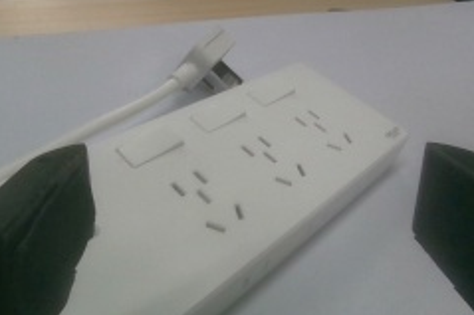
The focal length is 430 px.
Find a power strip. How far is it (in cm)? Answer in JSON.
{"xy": [225, 179], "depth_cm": 19.1}
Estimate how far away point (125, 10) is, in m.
0.39
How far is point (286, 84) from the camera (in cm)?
26.1
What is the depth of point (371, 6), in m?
0.51
